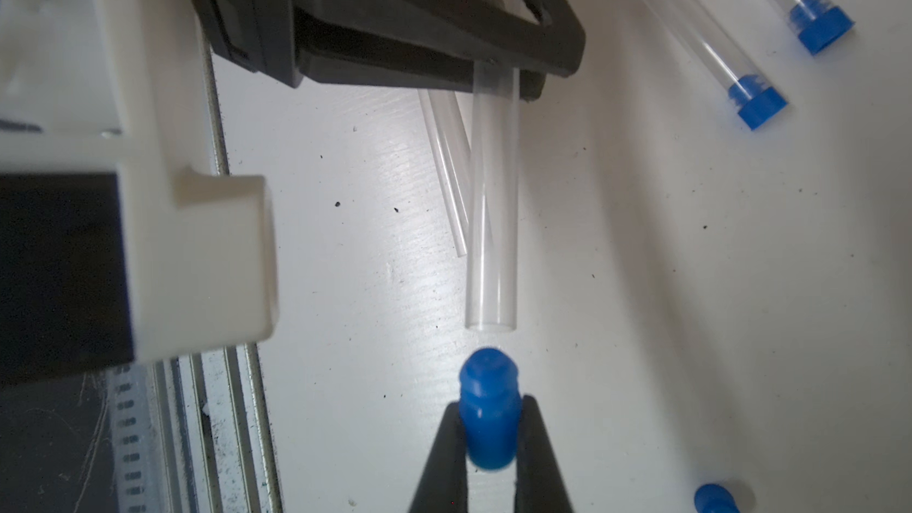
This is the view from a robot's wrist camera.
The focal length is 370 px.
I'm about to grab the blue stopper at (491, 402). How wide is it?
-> 1.4 cm.
